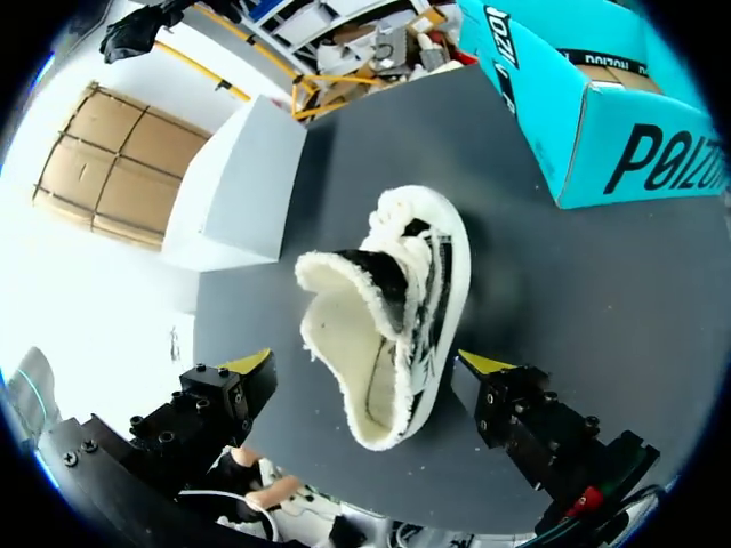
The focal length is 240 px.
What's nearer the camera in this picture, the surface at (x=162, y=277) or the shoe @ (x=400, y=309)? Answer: shoe @ (x=400, y=309)
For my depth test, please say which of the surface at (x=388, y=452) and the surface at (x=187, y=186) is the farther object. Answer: surface at (x=187, y=186)
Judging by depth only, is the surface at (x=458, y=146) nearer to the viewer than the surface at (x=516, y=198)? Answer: No.
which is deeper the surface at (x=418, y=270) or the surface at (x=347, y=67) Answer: surface at (x=347, y=67)
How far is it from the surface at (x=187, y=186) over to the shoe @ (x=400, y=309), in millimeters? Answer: 652
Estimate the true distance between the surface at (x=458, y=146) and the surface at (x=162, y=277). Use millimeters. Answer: 1487
